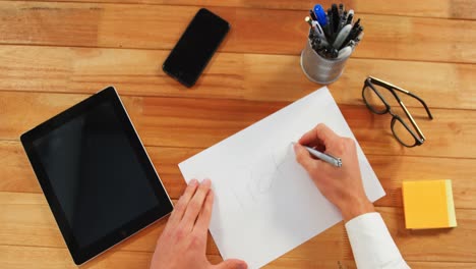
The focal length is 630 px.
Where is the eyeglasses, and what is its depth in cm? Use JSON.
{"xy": [385, 108], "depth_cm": 106.4}
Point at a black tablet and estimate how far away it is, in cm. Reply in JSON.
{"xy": [95, 174], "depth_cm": 103.0}
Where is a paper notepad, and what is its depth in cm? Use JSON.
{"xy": [428, 204], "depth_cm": 103.5}
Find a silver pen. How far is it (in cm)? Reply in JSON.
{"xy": [324, 157], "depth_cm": 101.0}
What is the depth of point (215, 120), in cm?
106.4
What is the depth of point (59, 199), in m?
1.03
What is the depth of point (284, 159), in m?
1.05
